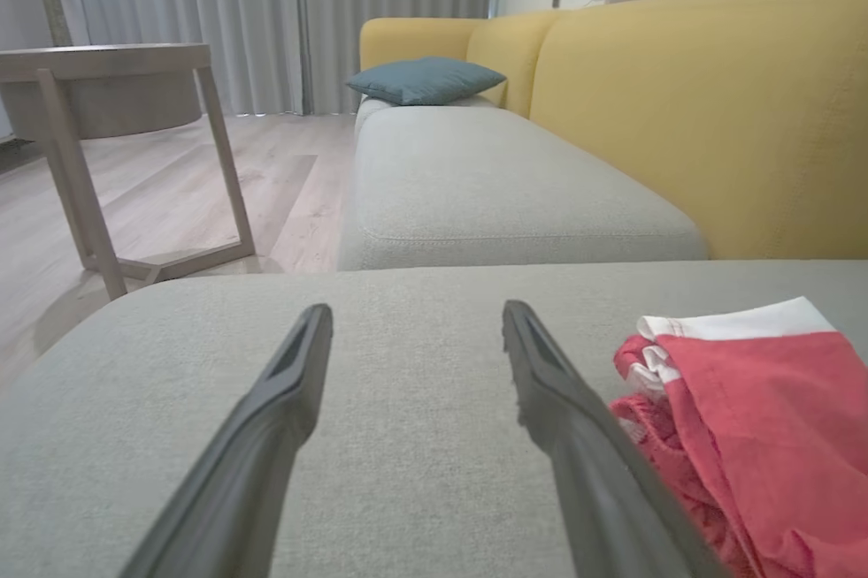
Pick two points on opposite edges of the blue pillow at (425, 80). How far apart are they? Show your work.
Real span ≈ 62.3 cm
Endpoints: (349, 80), (503, 80)
Apparent span = 503 − 349 = 154 px
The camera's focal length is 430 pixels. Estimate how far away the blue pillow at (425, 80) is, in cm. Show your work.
Depth = focal length × real span ÷ apparent span = 430 × 62.3 ÷ 154 = 174.0 cm
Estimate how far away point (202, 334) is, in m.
0.347
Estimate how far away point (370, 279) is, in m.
0.434
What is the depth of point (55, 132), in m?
0.731
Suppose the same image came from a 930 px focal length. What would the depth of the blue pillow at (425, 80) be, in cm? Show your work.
Depth = focal length × real span ÷ apparent span = 930 × 62.3 ÷ 154 = 376.2 cm
